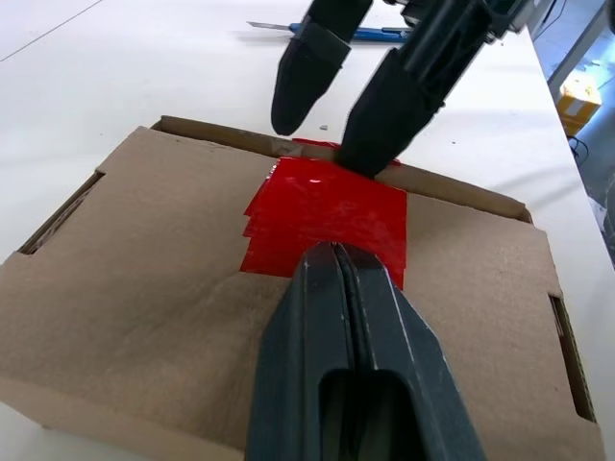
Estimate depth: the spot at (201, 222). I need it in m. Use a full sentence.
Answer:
The estimated depth of the spot at (201, 222) from the camera is 0.11 meters.
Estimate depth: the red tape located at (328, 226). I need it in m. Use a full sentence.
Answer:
The estimated depth of the red tape located at (328, 226) from the camera is 0.11 meters.
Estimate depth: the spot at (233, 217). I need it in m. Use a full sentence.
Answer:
The estimated depth of the spot at (233, 217) from the camera is 0.11 meters.
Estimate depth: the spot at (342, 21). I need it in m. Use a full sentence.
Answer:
The estimated depth of the spot at (342, 21) from the camera is 0.17 meters.
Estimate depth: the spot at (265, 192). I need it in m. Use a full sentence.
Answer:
The estimated depth of the spot at (265, 192) from the camera is 0.12 meters.
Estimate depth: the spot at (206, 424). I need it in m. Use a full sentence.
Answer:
The estimated depth of the spot at (206, 424) from the camera is 0.07 meters.
